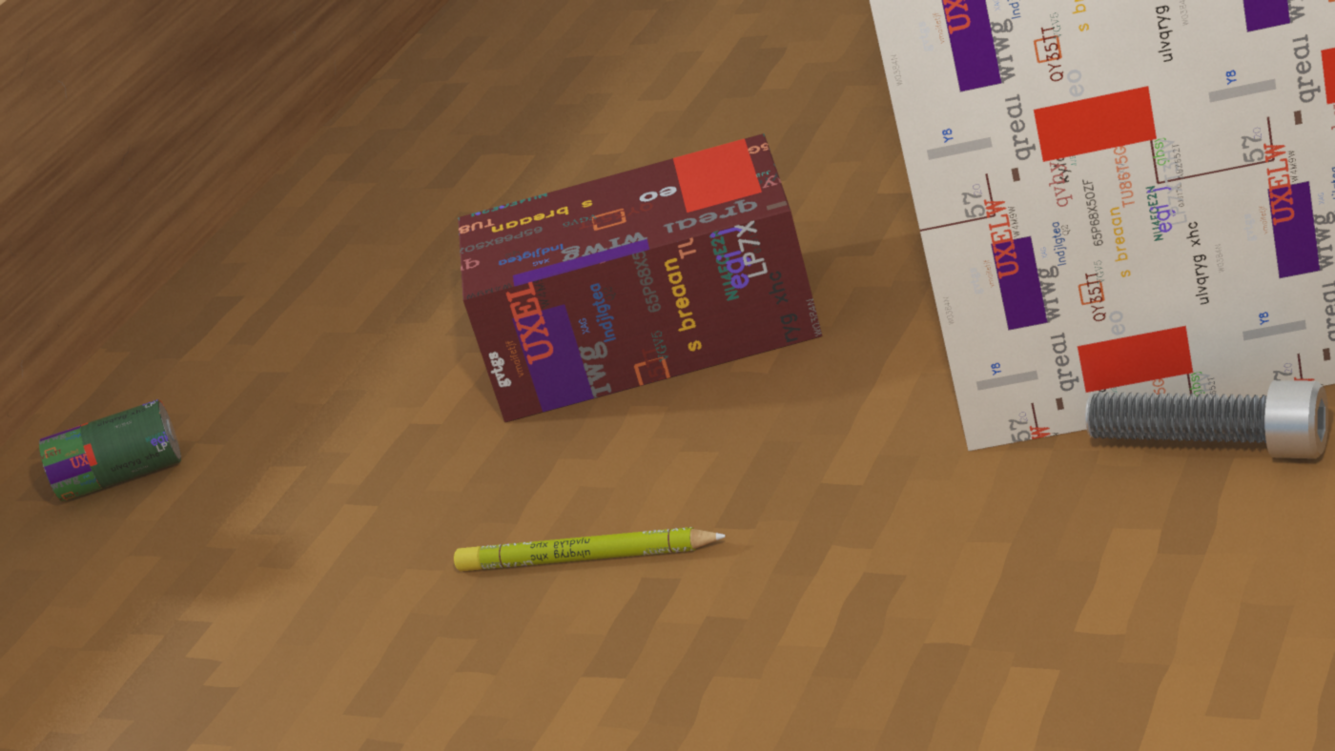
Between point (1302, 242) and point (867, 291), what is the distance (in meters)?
0.25

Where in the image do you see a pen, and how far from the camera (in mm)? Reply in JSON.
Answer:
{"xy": [583, 548], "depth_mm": 990}

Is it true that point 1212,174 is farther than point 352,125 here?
No

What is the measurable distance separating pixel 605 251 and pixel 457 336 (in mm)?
145

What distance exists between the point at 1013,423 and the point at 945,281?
7.6 centimetres

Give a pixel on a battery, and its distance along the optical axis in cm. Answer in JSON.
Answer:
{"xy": [110, 450], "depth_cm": 113.3}

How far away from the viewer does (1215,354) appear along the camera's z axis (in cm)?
96.4

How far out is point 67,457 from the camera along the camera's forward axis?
113.1 cm

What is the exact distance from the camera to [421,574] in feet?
3.34

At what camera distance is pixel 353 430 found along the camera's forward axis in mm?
1140

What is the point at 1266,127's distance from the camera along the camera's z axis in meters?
0.91

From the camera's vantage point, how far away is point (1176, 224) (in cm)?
93.3

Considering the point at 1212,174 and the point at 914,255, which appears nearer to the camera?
the point at 1212,174

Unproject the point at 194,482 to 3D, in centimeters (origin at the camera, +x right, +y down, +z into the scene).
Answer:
(-23.1, 5.2, 113.5)

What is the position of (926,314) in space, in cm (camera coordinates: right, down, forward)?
(12.2, -2.9, 109.8)

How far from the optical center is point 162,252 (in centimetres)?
142.9

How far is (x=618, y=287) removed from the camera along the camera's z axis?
3.542 ft

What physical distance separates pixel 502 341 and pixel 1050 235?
278mm

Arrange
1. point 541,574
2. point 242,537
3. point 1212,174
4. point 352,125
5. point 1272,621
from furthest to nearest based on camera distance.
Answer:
point 352,125 → point 242,537 → point 541,574 → point 1212,174 → point 1272,621
